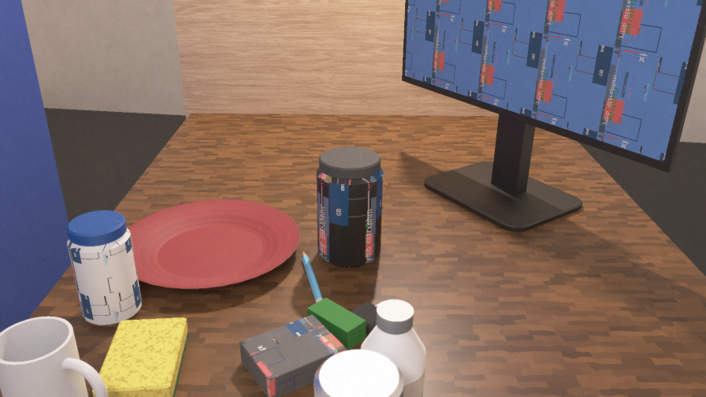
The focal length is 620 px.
Range to the spot at pixel column 328, row 287?
Answer:
About 77.0 cm
Which one is more in the foreground, the pencil at column 311, row 278 or the box at column 288, row 355?
Answer:
The box
Need the farther of the plate at column 211, row 243 and the spot at pixel column 573, row 182 from the camera.
Answer:
The spot at pixel column 573, row 182
How far away from the viewer does the monitor at column 555, row 86 sit?
Answer:
About 87.3 cm
Estimate the camera's range to the spot at pixel column 592, row 251.
Answer:
About 85.8 cm
Which one is less deep in the scene, the spot at pixel column 20, row 146 or the spot at pixel column 413, row 2?
Answer:
The spot at pixel column 413, row 2
